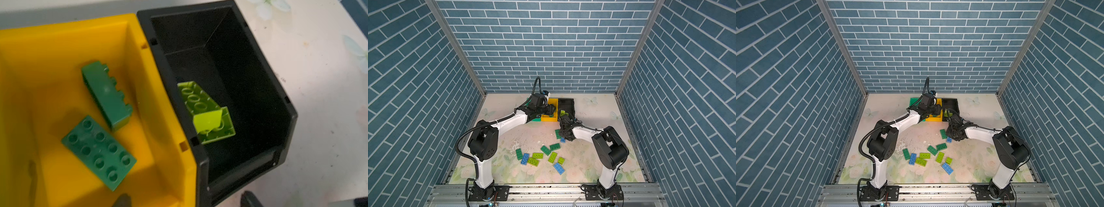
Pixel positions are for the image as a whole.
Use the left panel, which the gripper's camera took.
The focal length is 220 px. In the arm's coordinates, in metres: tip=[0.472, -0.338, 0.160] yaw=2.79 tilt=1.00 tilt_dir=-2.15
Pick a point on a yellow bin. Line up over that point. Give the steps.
Yellow bin: at (22, 83)
Going straight down, the gripper lands at: (135, 203)
Offset right in the picture ≈ -0.115 m
Offset up in the picture ≈ 0.094 m
Picture right, in the arm's axes = (cos(yaw), sin(yaw)) = (cos(2.79), sin(2.79)) = (-0.939, 0.344)
Picture up, in the arm's axes = (-sin(yaw), cos(yaw)) = (-0.344, -0.939)
Move = offset right × picture right + offset up × picture up = -0.115 × (-0.939, 0.344) + 0.094 × (-0.344, -0.939) = (0.076, -0.128) m
New position = tip + move = (0.472, -0.338) + (0.076, -0.128) = (0.548, -0.466) m
Distance to move = √(0.076² + (-0.128)²) = 0.149 m
Lined up to begin with (within 0.02 m)? 0.149 ≥ 0.02, so no
